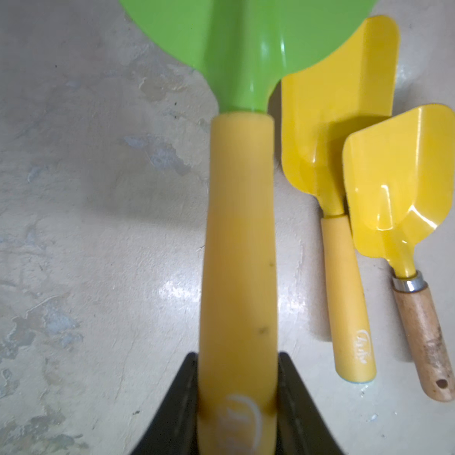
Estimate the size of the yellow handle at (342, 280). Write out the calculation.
Actual size ~ 9.9 cm
Edges: (332, 217), (358, 382)
Apparent size = sqrt((358 - 332)**2 + (382 - 217)**2) = 167 px
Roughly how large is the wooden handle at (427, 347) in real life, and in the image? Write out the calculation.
Actual size ~ 7.6 cm
Edges: (412, 292), (442, 401)
Apparent size = sqrt((442 - 412)**2 + (401 - 292)**2) = 113 px
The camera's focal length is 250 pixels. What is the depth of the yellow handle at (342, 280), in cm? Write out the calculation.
Distance = focal length * actual size / apparent size = 250 * 9.9 / 167 = 14.8 cm
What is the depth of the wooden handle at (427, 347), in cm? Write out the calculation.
Distance = focal length * actual size / apparent size = 250 * 7.6 / 113 = 16.8 cm
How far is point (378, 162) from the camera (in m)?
0.151
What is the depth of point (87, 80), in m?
0.135
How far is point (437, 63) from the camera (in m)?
0.162
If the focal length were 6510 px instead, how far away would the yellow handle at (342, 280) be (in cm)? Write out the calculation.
Distance = focal length * actual size / apparent size = 6510 * 9.9 / 167 = 385.9 cm
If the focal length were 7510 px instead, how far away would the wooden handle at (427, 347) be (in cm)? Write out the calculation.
Distance = focal length * actual size / apparent size = 7510 * 7.6 / 113 = 505.1 cm
